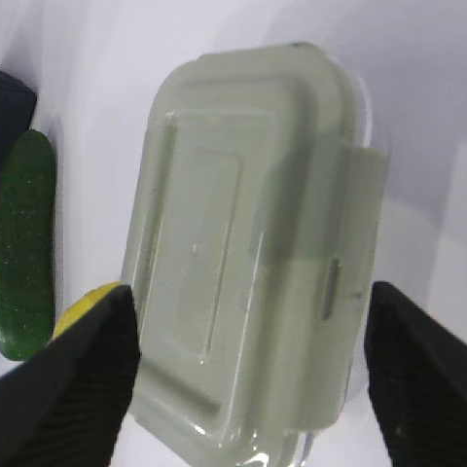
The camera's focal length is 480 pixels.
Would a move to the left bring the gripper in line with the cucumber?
yes

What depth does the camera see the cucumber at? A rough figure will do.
35 cm

